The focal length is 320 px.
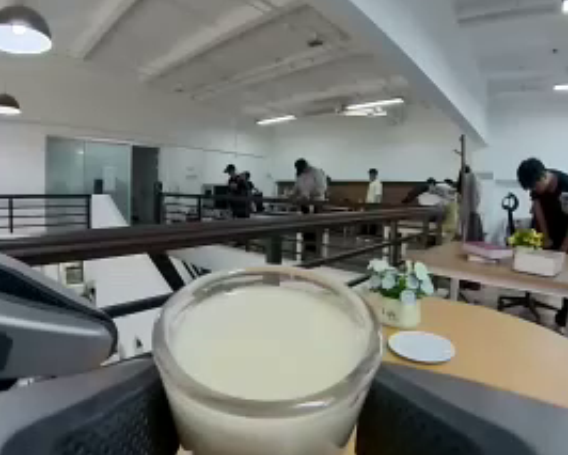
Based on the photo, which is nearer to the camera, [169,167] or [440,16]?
[440,16]

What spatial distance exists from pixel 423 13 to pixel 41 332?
3.392 meters

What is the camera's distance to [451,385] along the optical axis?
6.8 centimetres

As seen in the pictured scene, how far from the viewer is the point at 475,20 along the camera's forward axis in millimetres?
3289

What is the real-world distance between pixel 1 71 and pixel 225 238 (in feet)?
20.062

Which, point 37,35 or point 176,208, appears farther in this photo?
point 176,208

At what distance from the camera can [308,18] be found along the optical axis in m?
3.821

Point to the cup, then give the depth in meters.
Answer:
[263,400], 0.064 meters

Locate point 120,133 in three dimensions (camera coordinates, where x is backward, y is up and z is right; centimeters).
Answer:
(-594.0, 188.3, -329.3)

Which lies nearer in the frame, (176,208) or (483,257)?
(483,257)

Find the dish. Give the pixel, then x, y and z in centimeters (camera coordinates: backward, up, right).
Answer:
(423, 349), at (-67.5, -27.4, 31.3)

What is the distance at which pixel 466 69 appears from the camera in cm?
382.4

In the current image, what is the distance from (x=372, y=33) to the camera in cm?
185.6

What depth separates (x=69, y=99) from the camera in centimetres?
509.7

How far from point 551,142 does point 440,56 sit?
357.0 cm

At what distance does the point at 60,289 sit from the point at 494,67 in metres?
6.282

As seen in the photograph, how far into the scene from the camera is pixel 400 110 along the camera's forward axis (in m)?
6.277

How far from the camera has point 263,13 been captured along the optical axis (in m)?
3.792

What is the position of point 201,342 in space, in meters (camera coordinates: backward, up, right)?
(-0.074, -0.028, -0.019)
